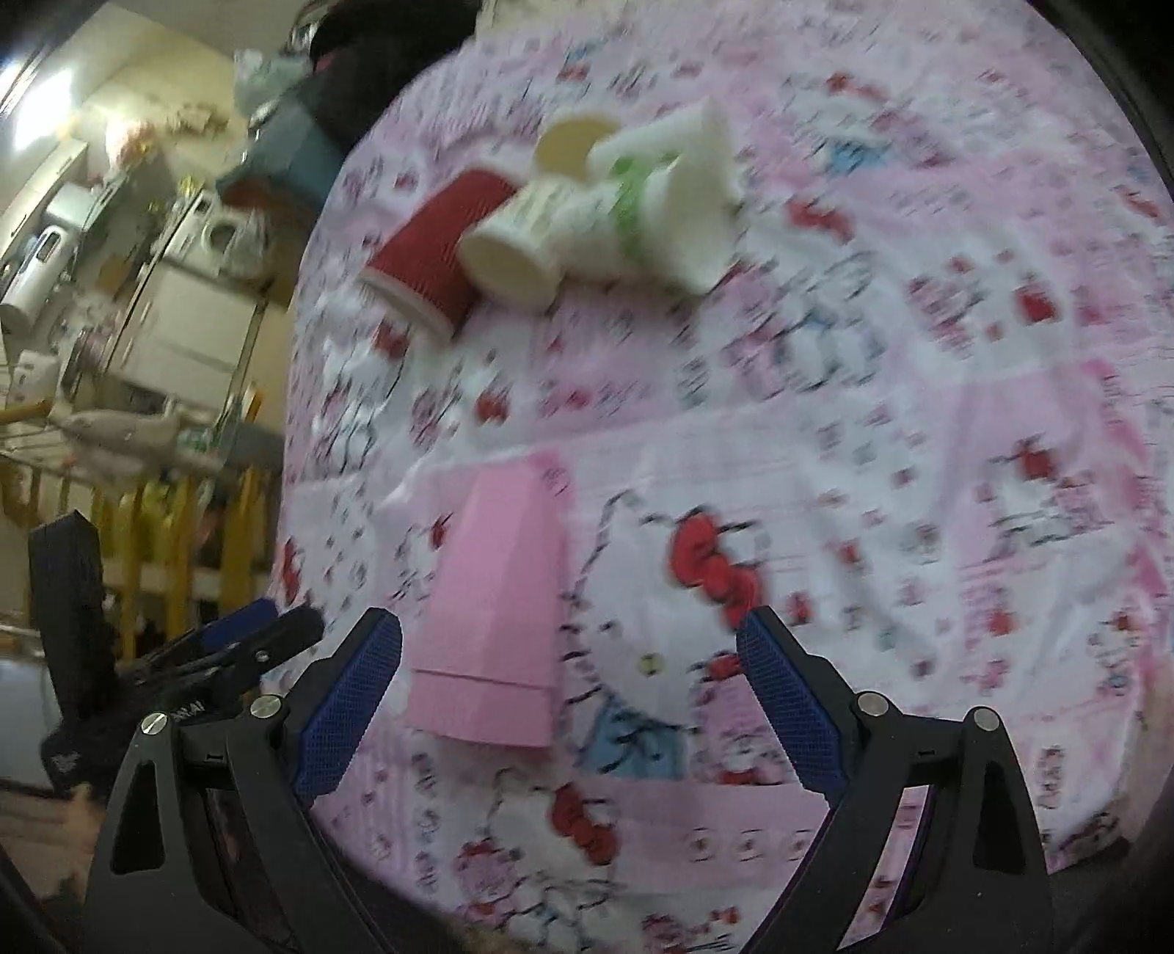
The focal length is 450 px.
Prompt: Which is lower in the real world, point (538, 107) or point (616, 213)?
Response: point (538, 107)

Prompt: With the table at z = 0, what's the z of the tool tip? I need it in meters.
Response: 0.080m

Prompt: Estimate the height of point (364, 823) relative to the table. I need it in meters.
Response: 0.018m

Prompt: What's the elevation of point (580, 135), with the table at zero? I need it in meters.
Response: 0.065m

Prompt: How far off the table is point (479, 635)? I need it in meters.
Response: 0.056m

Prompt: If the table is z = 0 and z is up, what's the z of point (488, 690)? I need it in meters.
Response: 0.057m

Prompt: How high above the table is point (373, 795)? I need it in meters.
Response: 0.016m

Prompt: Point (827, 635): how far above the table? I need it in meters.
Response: 0.000m

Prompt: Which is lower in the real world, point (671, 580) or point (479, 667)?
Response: point (671, 580)

